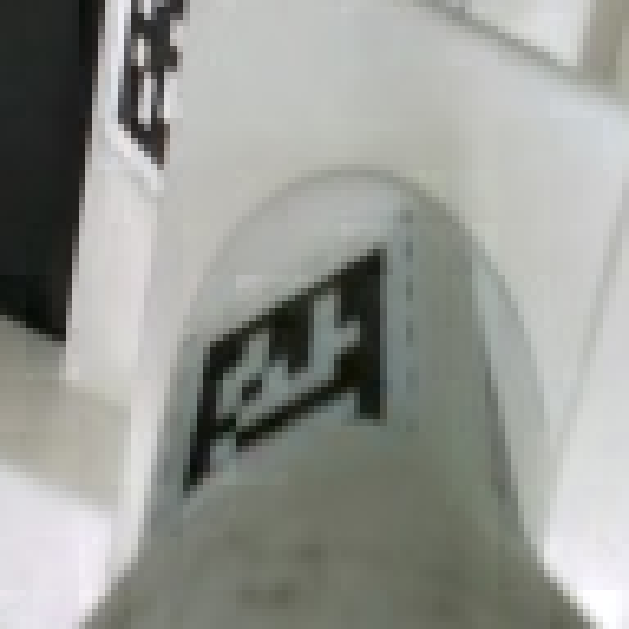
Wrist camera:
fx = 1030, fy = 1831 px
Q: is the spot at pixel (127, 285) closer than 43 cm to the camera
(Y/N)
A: Y
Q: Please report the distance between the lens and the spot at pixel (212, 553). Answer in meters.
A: It's roughly 0.072 m from the lens.
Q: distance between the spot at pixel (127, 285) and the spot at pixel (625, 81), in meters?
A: Roughly 0.088 m in a straight line.
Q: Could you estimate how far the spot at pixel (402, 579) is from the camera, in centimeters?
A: 6.7 cm.
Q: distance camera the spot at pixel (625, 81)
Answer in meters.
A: 0.172 m or so.
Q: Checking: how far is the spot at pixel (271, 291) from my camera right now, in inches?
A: The camera is 3.9 in from the spot at pixel (271, 291).
